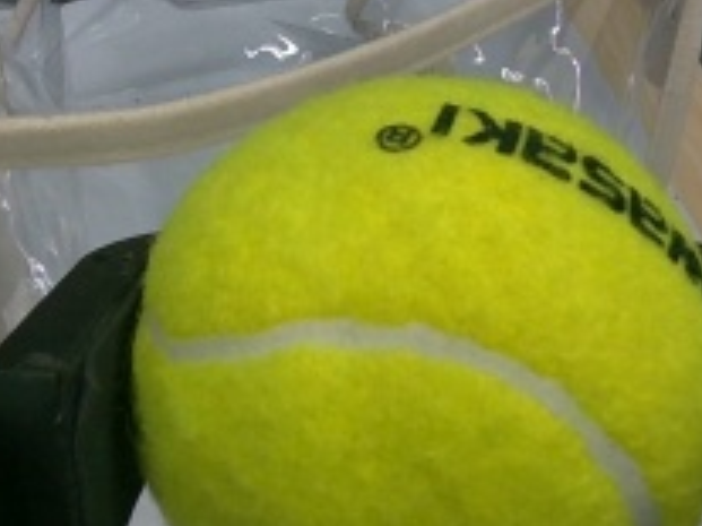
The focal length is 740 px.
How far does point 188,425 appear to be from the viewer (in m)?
0.069

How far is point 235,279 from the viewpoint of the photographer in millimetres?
68

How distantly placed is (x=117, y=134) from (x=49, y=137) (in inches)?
0.41

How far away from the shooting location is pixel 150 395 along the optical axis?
74mm

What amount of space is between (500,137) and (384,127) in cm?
1.1

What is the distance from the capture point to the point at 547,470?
6.1cm

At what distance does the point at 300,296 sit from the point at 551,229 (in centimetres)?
2.3

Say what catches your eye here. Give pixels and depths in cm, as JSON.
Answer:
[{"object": "yellow tennis ball", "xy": [429, 364], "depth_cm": 6.1}]

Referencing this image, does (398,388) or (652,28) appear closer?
(398,388)

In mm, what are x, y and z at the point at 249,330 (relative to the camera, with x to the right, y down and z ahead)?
(-9, 6, 66)

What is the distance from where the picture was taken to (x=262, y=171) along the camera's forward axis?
0.073 metres

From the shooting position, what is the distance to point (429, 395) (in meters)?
0.061

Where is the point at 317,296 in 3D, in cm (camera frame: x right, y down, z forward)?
(-0.3, 0.3, 6.4)

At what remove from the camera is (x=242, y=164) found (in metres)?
0.075

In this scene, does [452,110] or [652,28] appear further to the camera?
[652,28]

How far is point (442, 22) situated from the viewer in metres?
0.153

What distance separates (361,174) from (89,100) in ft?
1.144
